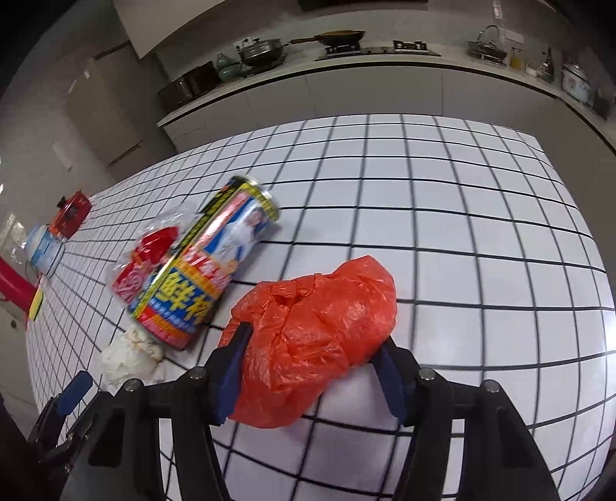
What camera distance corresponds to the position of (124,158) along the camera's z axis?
1519 millimetres

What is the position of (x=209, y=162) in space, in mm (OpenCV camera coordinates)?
(-153, -158, 314)

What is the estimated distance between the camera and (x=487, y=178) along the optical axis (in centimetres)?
16.3

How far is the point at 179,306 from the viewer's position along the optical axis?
0.428 ft

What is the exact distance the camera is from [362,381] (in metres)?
0.11

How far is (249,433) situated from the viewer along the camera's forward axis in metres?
0.11

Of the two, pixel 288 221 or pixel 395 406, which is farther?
pixel 288 221

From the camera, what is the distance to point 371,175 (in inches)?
7.76

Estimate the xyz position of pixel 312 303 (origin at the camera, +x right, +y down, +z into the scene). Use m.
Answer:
(0.001, 0.015, 0.096)

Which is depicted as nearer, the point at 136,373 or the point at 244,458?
the point at 244,458

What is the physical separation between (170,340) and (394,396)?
0.432 feet

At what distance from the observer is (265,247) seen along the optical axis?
0.18 m

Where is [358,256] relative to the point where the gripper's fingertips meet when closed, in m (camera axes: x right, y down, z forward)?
(0.031, -0.043, 0.026)

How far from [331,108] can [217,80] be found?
43.06 inches

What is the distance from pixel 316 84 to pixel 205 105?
0.83 m

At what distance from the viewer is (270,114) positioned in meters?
1.28

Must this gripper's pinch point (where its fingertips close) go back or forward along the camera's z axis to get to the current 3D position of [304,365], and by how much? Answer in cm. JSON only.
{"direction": "back", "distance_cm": 4.4}

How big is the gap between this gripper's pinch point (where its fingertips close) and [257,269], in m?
0.07

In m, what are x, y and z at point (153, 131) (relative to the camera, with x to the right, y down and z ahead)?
(-1.350, -1.162, 1.465)

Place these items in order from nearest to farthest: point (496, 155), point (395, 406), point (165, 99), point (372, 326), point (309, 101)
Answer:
point (395, 406)
point (372, 326)
point (496, 155)
point (309, 101)
point (165, 99)

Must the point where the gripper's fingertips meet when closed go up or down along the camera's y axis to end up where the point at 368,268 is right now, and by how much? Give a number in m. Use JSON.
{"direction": "up", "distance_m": 0.035}

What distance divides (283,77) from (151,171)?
44.00 inches

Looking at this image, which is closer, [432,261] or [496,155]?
[432,261]

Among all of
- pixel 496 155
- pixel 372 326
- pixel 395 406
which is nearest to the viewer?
pixel 395 406

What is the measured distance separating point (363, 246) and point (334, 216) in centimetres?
3.7

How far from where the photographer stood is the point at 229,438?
0.11 meters

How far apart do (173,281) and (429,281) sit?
0.16 m
